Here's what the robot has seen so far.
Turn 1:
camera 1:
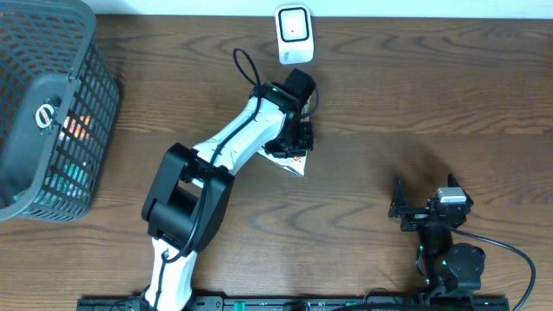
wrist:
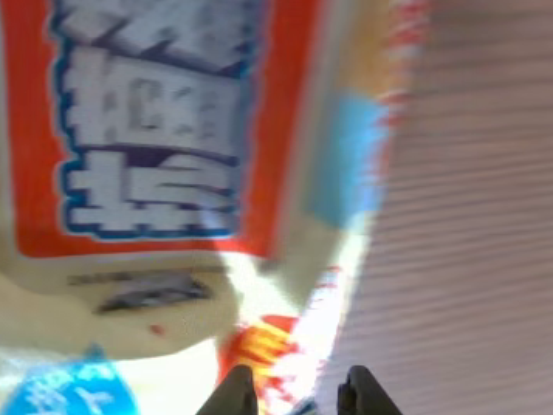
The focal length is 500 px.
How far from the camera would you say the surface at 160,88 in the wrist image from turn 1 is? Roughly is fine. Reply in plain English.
The depth of the surface at 160,88 in the wrist image from turn 1 is 0.11 metres.
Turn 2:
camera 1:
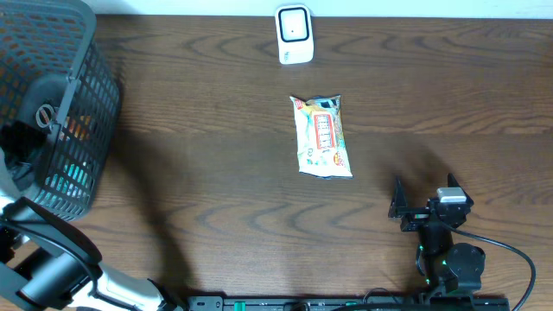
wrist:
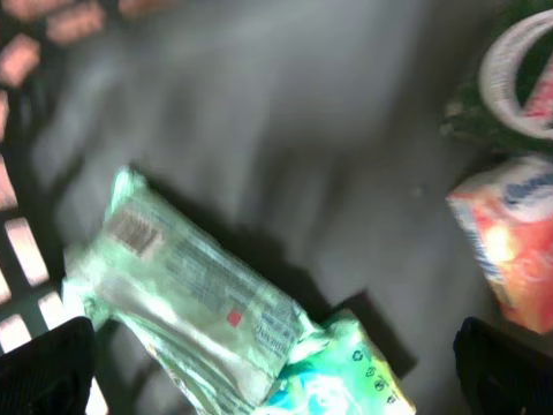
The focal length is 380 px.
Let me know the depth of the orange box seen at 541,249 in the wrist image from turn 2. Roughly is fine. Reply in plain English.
Judging by eye, the orange box seen at 541,249 in the wrist image from turn 2 is 0.16 metres from the camera.
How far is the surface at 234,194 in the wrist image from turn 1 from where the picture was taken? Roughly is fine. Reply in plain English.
The surface at 234,194 in the wrist image from turn 1 appears at a camera distance of 0.13 metres.
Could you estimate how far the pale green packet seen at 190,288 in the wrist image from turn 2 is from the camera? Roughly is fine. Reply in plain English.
From where the picture was taken, the pale green packet seen at 190,288 in the wrist image from turn 2 is about 0.16 metres away.
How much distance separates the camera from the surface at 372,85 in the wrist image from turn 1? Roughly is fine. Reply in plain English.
The estimated depth of the surface at 372,85 in the wrist image from turn 1 from the camera is 0.12 metres.
